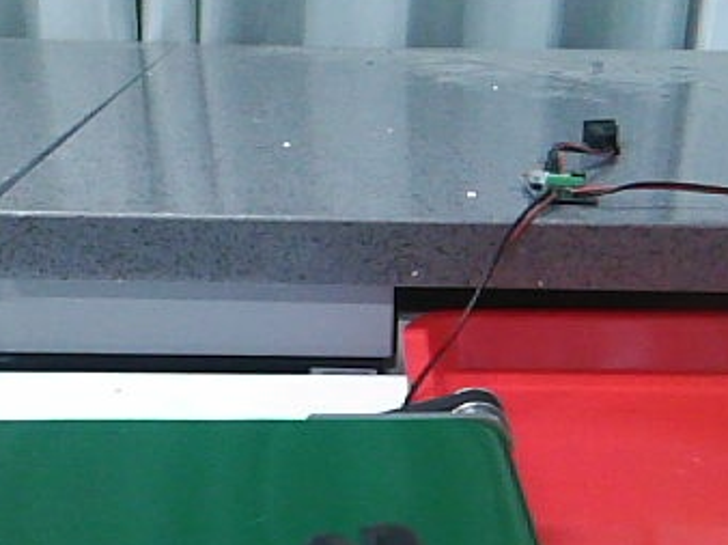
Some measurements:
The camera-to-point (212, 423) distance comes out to 402mm.
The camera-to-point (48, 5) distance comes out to 1176mm.
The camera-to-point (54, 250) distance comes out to 570mm.
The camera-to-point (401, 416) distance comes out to 409mm.
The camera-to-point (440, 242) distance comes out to 565mm.
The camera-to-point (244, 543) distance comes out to 332mm.
